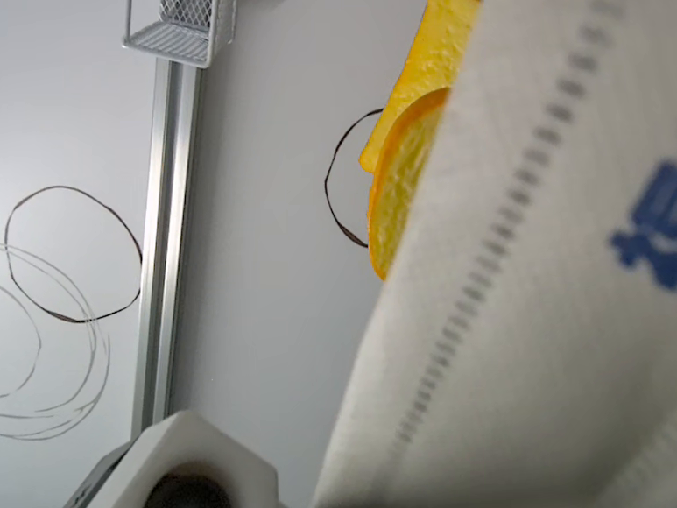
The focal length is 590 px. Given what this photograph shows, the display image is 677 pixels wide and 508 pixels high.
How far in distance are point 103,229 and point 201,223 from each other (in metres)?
0.082

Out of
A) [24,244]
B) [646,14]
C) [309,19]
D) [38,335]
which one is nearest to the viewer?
[646,14]

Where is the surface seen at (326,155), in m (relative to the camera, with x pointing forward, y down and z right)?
(0.476, -0.075, -0.008)

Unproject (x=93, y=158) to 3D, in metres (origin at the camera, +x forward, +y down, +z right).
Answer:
(0.482, -0.072, -0.193)

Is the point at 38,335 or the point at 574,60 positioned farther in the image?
the point at 38,335

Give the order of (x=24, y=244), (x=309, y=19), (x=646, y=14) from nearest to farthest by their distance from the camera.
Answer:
(x=646, y=14) → (x=309, y=19) → (x=24, y=244)

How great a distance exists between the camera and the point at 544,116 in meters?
0.046

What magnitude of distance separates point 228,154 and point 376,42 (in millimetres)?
144

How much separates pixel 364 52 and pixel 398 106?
124mm

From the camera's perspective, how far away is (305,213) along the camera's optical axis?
1.634 feet

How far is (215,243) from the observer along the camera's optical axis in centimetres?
51.1

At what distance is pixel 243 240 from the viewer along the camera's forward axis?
1.671 ft

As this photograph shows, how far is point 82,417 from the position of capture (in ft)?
1.954

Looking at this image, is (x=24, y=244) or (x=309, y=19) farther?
(x=24, y=244)

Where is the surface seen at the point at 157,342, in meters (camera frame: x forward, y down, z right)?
(0.533, 0.071, -0.156)

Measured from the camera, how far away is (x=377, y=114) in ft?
1.511

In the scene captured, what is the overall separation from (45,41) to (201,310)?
0.234 metres

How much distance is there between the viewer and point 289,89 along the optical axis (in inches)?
17.90

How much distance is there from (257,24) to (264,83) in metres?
0.040

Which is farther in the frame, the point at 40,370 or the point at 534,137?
the point at 40,370

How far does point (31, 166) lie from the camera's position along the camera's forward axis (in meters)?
0.487

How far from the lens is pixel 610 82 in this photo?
42 mm

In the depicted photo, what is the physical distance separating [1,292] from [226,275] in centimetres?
19.6
